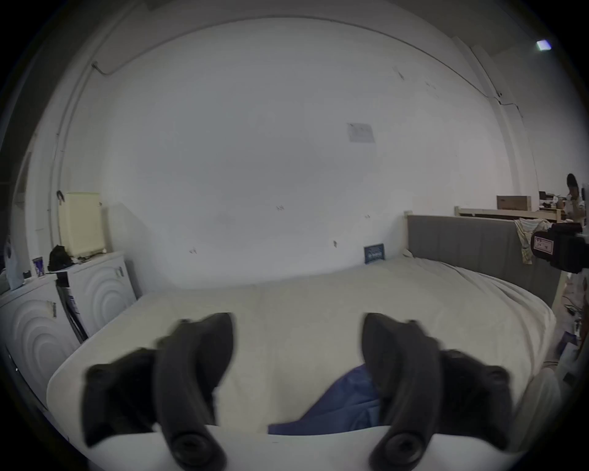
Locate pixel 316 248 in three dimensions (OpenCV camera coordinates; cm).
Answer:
(14.4, 8.2, 116.5)

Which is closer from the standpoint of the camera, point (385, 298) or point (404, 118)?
point (385, 298)

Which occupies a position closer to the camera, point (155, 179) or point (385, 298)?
point (385, 298)

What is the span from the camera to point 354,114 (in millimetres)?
1093

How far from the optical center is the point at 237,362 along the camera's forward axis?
1.359 ft

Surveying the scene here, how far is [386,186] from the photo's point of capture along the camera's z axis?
1187mm

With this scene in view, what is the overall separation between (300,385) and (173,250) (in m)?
1.167

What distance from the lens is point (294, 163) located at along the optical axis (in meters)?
1.089

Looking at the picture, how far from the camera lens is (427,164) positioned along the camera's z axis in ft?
3.995

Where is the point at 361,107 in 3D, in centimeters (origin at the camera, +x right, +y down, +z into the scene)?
(53.4, -103.2, 109.1)

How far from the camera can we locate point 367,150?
1139 mm

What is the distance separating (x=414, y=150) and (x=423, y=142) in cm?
19.3

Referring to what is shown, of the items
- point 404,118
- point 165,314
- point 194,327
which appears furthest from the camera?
point 404,118

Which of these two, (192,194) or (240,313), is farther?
(192,194)

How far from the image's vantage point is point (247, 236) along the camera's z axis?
110.3cm

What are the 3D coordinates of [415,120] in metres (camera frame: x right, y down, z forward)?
(1.147, -1.096, 1.158)

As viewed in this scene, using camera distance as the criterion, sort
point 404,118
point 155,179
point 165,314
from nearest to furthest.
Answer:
point 165,314 < point 155,179 < point 404,118

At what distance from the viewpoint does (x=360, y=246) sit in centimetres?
120.5

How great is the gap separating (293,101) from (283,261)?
1.160 meters

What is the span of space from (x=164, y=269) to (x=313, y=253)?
3.616 ft

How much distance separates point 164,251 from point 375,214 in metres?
1.570

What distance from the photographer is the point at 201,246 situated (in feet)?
3.518

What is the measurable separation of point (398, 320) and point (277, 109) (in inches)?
54.74
